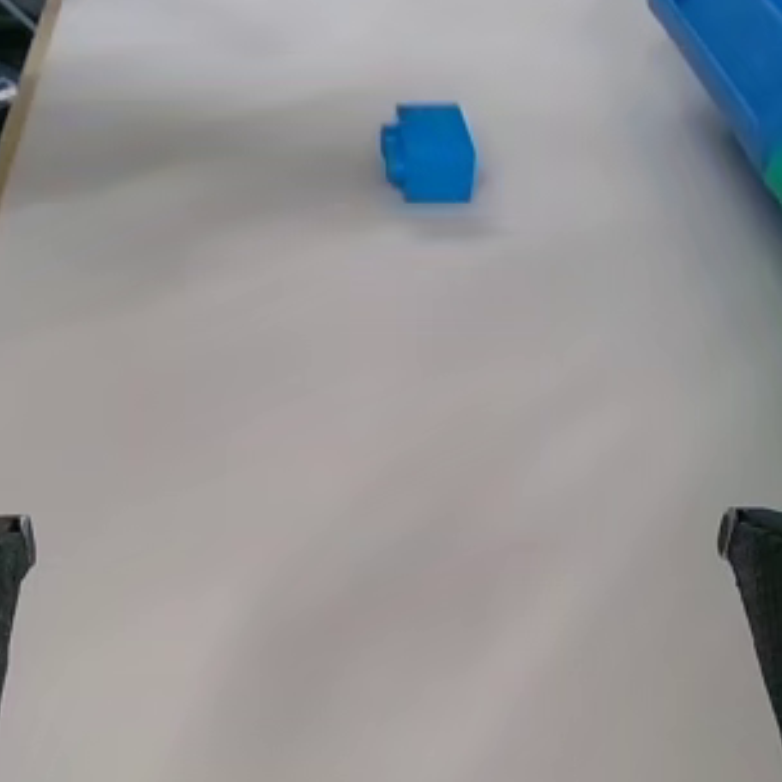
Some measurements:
To pick up the small blue block located at [428, 145], how wide is it across (centimeters)? Number only.
Answer:
2.5
Camera distance of the small blue block located at [428, 145] (centimeters)? Number only.
Answer:
27.4
